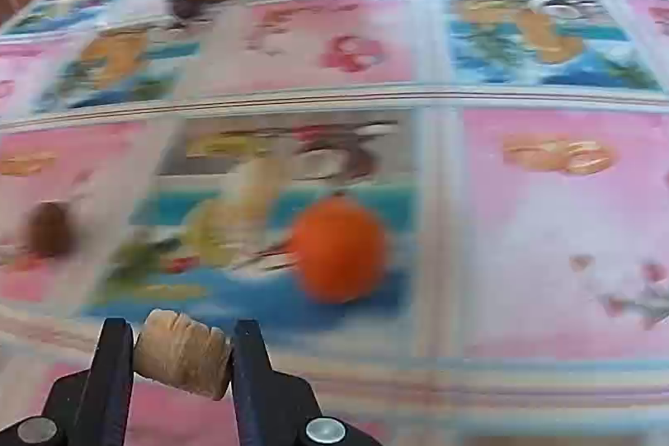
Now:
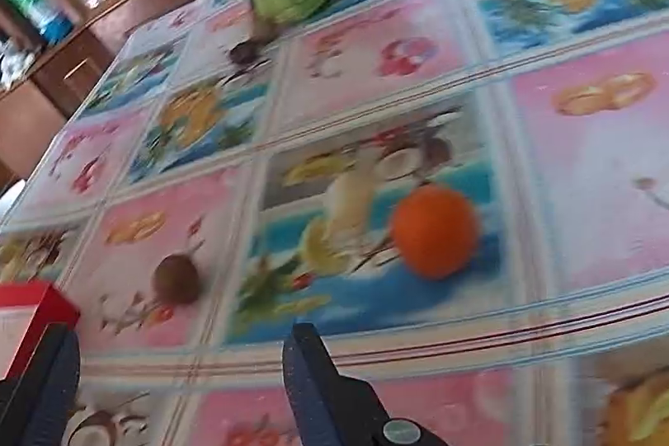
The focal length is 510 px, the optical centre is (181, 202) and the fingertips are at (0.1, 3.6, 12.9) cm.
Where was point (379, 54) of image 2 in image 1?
[326, 44]
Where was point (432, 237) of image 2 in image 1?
[335, 255]
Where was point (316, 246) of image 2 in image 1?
[204, 230]
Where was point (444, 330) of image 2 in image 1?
[321, 361]
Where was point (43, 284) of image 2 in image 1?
out of view
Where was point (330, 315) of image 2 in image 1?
[202, 310]
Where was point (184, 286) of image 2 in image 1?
[55, 238]
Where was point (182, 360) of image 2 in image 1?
[36, 319]
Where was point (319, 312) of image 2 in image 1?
[192, 304]
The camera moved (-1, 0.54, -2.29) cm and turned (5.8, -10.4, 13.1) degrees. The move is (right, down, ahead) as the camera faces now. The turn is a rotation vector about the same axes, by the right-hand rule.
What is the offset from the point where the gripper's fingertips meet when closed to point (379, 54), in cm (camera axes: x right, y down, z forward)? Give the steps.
In image 1: (326, 44)
Lens distortion: too large to triangulate
Depth ~ 30.3 cm
Right of the camera ~ 12.9 cm
Down from the camera ~ -9.6 cm
Offset = (right, down, depth) - fingertips = (12.9, -9.6, 30.3) - (0.1, 3.6, 12.9) = (12.8, -13.2, 17.4) cm
If I closed now, would that point be between the fingertips? no
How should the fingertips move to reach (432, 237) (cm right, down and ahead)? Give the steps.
In image 1: (335, 255)
Lens distortion: too large to triangulate
Depth ~ 15.8 cm
Right of the camera ~ 8.5 cm
Down from the camera ~ 1.2 cm
Offset = (right, down, depth) - fingertips = (8.5, 1.2, 15.8) - (0.1, 3.6, 12.9) = (8.4, -2.4, 2.9) cm
If I closed now, would that point be between the fingertips? no
